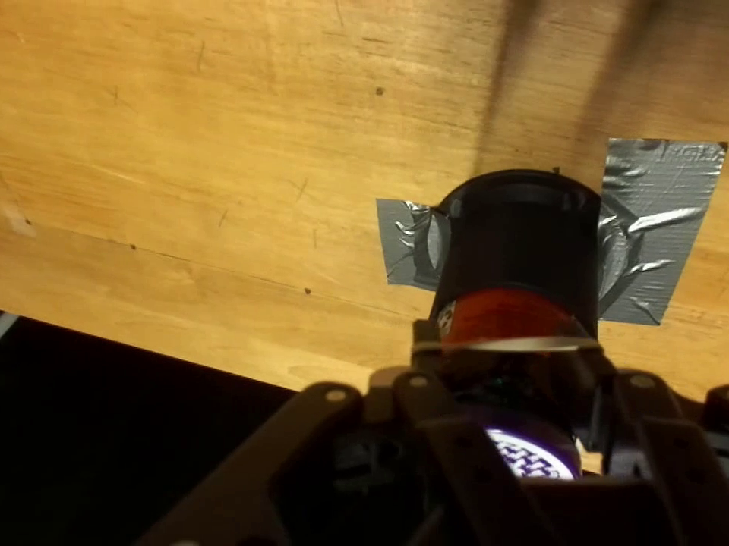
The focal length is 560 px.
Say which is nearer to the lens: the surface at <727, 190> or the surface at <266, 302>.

The nearer one is the surface at <727, 190>.

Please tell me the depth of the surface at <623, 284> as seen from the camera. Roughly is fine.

The camera is 30 centimetres from the surface at <623, 284>.

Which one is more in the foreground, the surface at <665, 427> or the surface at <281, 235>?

The surface at <665, 427>, it seems.

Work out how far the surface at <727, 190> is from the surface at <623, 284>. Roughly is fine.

About 7 centimetres, straight-line.

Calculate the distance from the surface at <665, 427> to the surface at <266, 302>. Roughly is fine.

My estimate is 35 centimetres.

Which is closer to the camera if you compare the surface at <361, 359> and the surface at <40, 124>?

It looks like the surface at <40, 124> is nearer.

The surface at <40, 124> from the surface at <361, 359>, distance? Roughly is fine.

27 centimetres or so.

